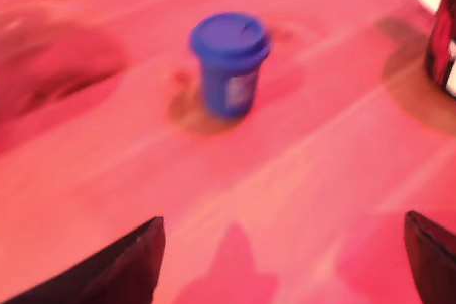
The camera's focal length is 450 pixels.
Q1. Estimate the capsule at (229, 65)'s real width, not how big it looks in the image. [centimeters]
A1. 2.9 centimeters wide.

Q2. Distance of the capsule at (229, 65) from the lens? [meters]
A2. Roughly 0.187 meters from the viewpoint.

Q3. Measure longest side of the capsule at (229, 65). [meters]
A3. 0.048 meters, roughly.

